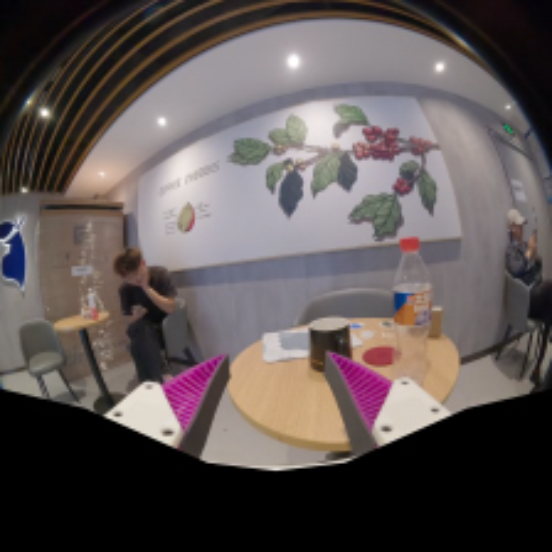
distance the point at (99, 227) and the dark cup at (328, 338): Measured in 3D, the distance from the point at (99, 227) to the dark cup at (328, 338) is 2.76 meters.
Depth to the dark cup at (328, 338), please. The dark cup at (328, 338) appears at a camera distance of 0.39 meters.
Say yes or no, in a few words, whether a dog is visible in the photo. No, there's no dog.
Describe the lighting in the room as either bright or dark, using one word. Bright
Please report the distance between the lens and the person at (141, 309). Seen from the camera, the person at (141, 309) lies at a depth of 1.23 meters.
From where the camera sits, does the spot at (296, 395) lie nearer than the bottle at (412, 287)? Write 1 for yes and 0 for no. 0
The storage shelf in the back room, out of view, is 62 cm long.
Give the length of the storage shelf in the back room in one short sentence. The storage shelf is 62 cm long.
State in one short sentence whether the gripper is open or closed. The gripper is open.
